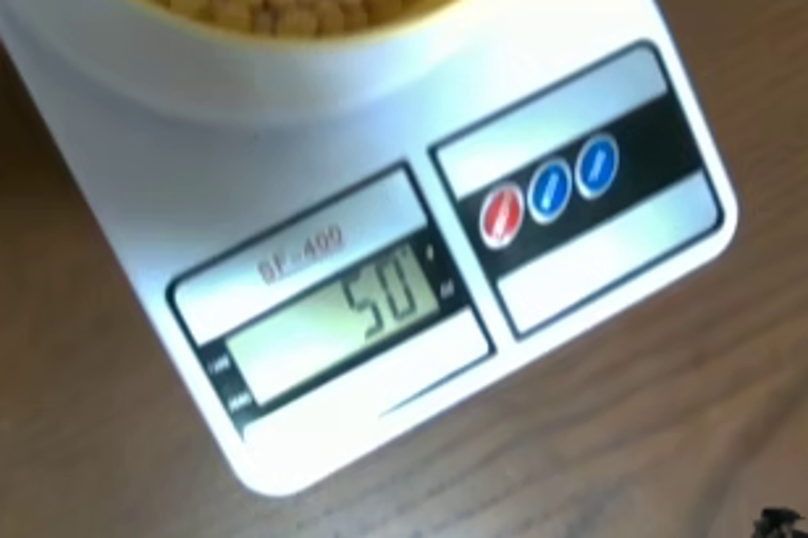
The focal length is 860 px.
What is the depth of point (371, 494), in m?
0.230
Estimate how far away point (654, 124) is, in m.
0.222
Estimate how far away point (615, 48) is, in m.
0.218
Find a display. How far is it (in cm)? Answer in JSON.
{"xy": [376, 300], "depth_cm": 21.2}
